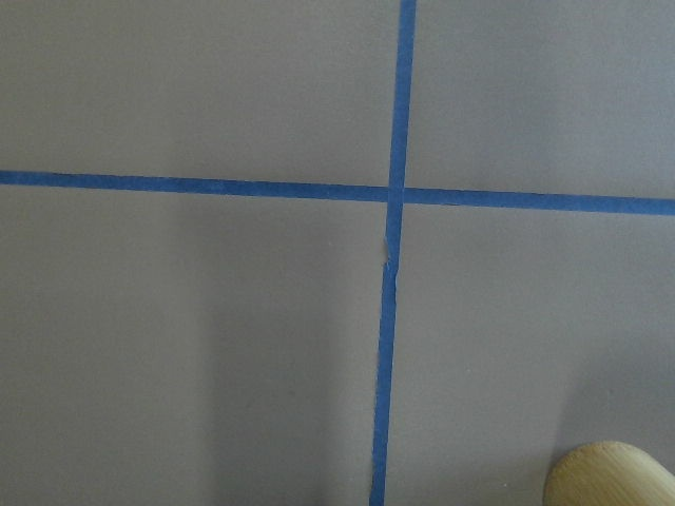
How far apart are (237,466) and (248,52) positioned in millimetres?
284

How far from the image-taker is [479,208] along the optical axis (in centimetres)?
31.2

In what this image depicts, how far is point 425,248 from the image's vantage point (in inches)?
12.50

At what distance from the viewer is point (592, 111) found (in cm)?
30.0

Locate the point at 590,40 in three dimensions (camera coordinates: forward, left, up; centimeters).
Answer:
(29.8, -15.4, 12.9)

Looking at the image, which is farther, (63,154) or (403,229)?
(63,154)

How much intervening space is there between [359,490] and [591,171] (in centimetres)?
26.0

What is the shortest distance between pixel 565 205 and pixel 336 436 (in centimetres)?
21.4

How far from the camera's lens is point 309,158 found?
12.66 inches

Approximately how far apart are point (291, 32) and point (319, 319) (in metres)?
0.19

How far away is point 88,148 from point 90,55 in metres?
0.06

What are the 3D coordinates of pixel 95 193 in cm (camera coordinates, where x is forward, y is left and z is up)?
(34.0, 17.0, 4.0)

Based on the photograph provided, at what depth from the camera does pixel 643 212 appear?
0.989ft

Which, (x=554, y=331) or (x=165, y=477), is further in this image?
(x=165, y=477)

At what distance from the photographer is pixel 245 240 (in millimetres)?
330

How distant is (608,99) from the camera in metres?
0.30

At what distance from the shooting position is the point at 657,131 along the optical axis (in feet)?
0.97

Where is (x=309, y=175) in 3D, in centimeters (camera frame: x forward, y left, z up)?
(32.2, 1.9, 5.0)

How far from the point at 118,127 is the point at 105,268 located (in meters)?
0.10

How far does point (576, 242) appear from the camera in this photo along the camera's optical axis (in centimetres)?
30.7
